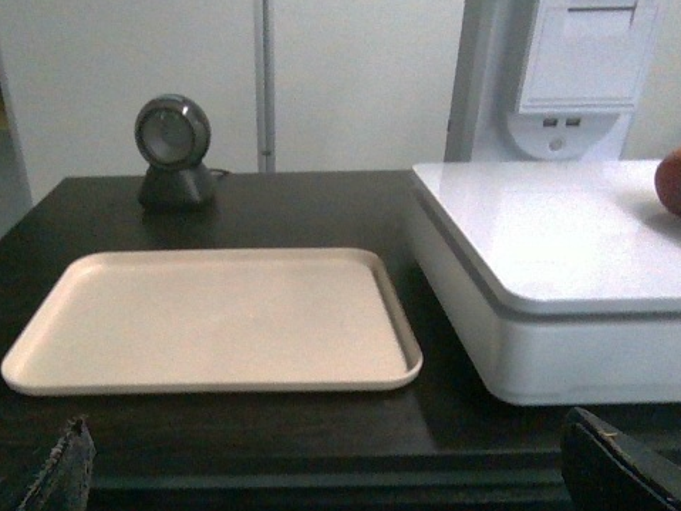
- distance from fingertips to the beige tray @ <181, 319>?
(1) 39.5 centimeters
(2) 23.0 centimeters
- 1
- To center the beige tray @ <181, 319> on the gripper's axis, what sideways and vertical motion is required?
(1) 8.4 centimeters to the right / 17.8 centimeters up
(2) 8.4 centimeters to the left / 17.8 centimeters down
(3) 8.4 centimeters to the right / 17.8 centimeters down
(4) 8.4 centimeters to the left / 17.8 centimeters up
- 2
